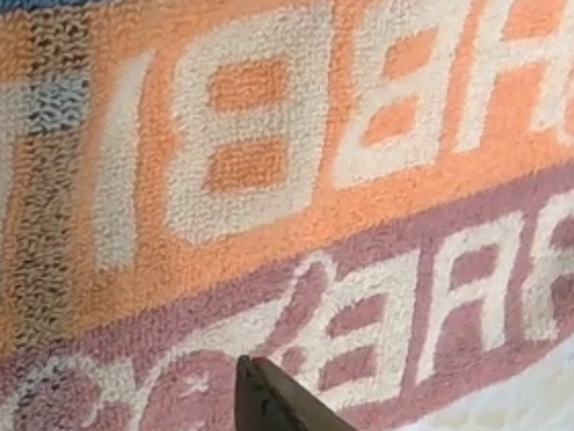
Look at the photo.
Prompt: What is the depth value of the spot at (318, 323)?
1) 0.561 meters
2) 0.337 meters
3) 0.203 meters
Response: 3

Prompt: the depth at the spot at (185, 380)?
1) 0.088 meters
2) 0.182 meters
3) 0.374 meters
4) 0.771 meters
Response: 2

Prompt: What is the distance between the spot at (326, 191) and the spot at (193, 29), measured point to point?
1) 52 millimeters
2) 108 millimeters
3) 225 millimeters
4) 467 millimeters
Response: 1

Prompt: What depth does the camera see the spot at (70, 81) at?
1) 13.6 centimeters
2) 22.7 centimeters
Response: 1

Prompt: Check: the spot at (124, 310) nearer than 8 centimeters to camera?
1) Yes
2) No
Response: 2

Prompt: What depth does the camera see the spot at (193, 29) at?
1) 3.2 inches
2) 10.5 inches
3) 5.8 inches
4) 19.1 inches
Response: 3

